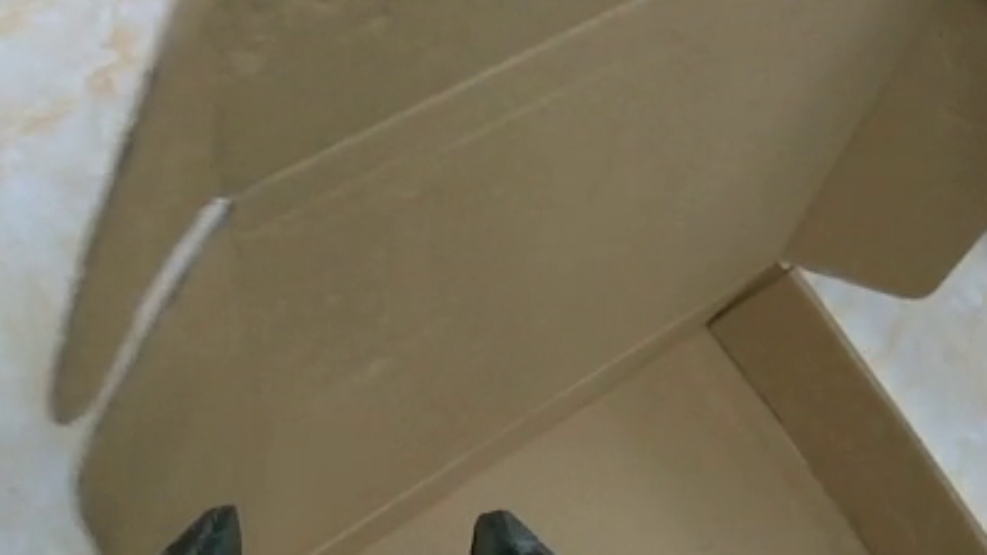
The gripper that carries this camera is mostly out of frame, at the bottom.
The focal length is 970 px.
You're trying to reach the box located at [516, 102]. Move left or right?
Options: left | right

right

